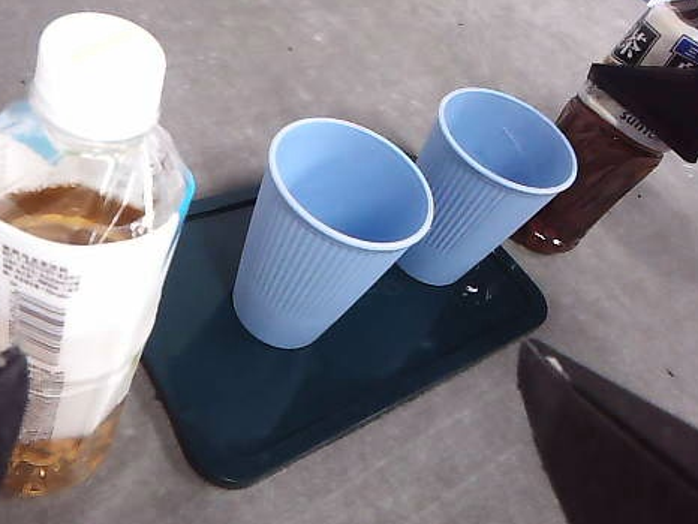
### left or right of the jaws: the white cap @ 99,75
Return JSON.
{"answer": "left"}

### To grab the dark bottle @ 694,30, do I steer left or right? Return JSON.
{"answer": "right"}

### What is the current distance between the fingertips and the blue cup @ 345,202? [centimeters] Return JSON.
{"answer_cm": 25.0}

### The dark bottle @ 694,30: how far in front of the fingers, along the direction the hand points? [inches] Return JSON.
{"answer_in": 10.6}

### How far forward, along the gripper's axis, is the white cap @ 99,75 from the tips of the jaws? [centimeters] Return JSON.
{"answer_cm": 5.3}

